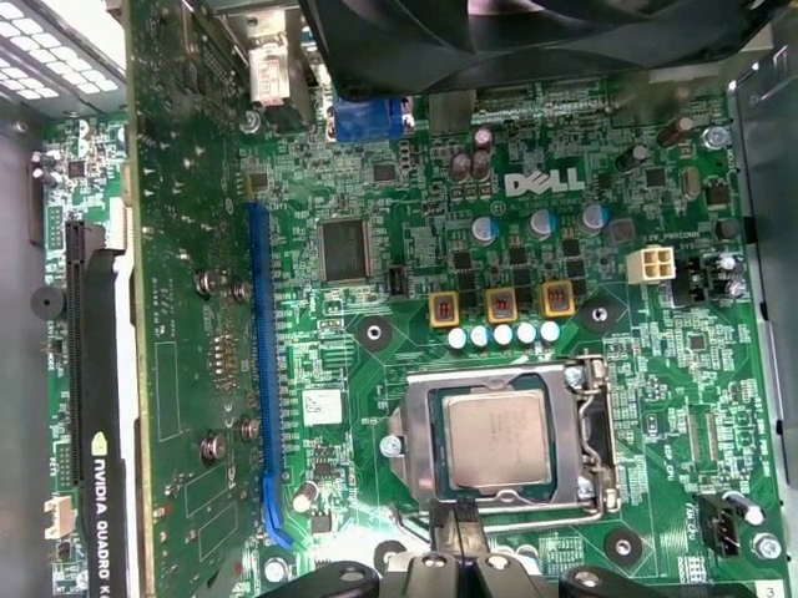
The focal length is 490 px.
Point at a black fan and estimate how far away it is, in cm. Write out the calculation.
Location: (383, 46)
Endpoints: (322, 49), (736, 49)
Size in pixels = 736 - 322 = 414 px
Real size ≈ 9.1 cm
Depth = focal length * real size / size in pixels = 490 * 9.1 / 414 = 10.8 cm
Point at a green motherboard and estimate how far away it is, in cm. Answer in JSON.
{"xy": [378, 231], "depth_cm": 16.9}
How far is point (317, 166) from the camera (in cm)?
17.2
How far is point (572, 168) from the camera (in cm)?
16.6
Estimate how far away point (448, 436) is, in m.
0.160
